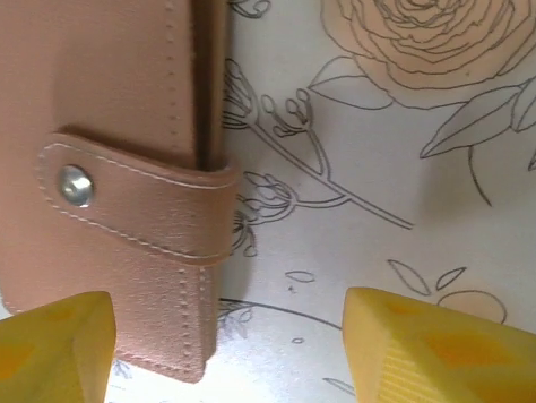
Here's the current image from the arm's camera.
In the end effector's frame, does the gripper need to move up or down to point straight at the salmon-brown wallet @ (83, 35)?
To aim directly at the salmon-brown wallet @ (83, 35), the end effector must shift, in its own frame, up.

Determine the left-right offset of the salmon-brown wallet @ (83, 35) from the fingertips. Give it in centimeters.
Probably 2.9 cm to the left.

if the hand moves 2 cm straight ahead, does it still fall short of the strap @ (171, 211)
No

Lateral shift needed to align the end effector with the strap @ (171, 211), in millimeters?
12 mm to the left to line up with the strap @ (171, 211).

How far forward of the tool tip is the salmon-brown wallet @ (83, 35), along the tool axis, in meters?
The salmon-brown wallet @ (83, 35): 0.020 m.

